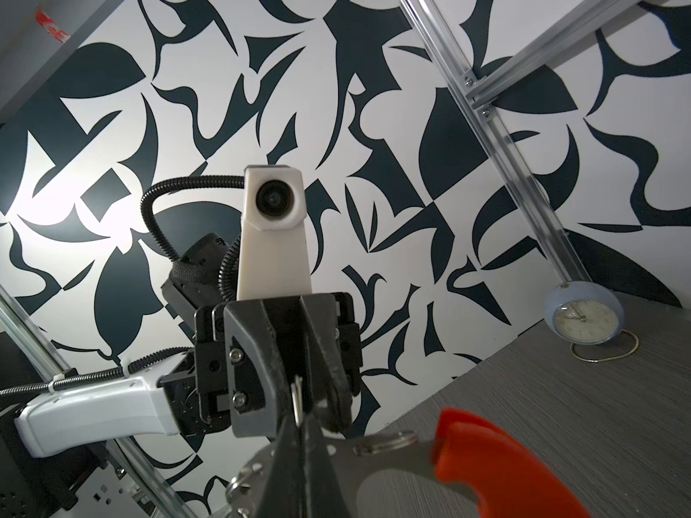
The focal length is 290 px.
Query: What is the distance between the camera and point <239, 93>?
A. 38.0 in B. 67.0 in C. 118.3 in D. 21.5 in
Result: D
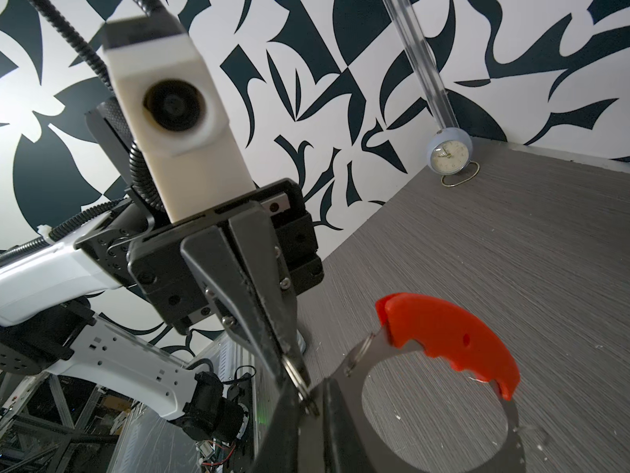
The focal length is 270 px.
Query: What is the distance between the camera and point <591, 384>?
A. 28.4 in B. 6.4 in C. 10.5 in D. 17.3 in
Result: C
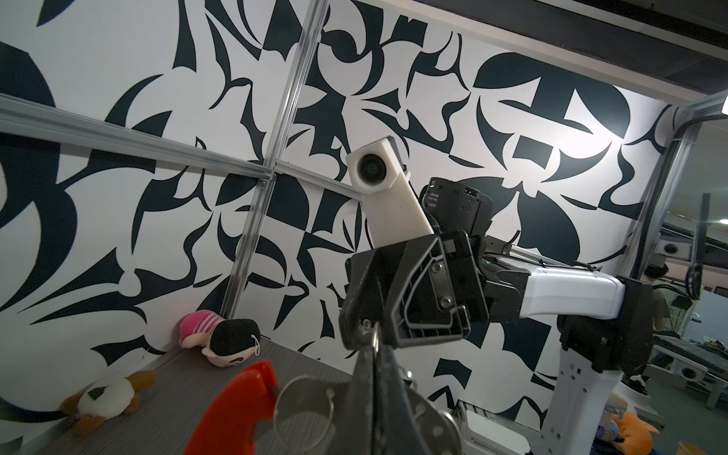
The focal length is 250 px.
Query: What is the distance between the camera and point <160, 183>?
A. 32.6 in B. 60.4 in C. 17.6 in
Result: C
